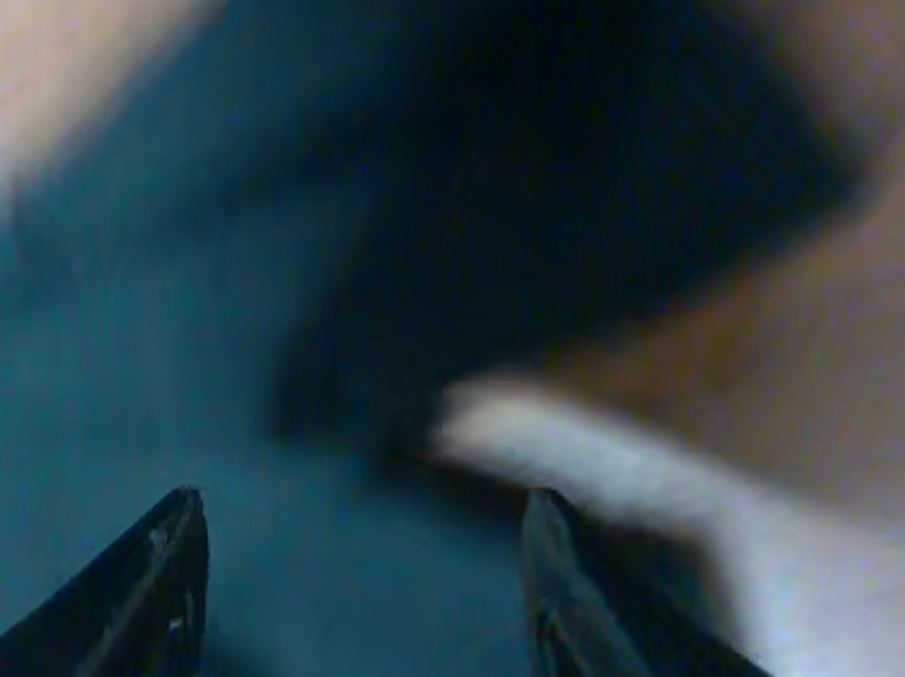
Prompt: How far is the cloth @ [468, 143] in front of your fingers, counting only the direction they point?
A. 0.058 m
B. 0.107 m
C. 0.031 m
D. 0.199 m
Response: A.

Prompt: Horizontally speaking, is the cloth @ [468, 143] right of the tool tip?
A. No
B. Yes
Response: B.

